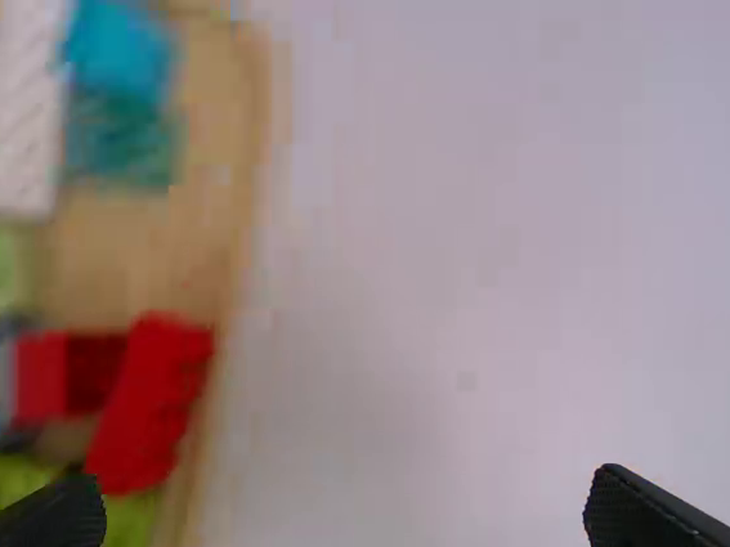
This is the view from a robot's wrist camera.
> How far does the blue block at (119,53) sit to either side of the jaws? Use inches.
About 3.5 in to the left.
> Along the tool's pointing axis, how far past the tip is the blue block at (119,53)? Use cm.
Around 15.3 cm forward.
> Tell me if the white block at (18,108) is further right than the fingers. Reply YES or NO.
NO.
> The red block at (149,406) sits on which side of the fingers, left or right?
Left, that's it.
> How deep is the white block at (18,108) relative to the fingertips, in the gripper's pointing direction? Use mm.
The white block at (18,108) is 146 mm ahead.
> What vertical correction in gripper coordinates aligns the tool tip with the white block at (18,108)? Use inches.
Shift 2.3 in up.
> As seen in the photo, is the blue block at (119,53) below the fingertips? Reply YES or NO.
NO.
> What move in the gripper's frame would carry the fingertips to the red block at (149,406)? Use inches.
Go 2.8 in to the left, 1.4 in down and 3.0 in forward.
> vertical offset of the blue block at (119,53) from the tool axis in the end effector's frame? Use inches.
Move 3.1 in up.
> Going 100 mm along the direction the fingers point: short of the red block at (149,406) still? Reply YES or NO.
NO.
